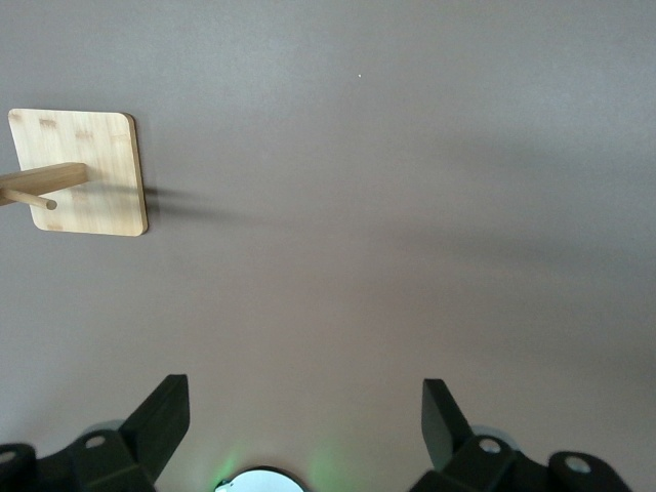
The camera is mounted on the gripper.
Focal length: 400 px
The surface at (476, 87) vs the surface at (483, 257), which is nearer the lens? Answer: The surface at (476, 87)
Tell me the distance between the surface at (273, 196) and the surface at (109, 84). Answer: ~9.5 inches
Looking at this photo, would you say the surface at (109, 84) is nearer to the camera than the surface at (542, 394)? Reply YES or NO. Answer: YES
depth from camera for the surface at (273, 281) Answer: ~21.8 inches
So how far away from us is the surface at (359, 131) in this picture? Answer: ~18.7 inches
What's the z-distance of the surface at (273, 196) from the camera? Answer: ~20.2 inches
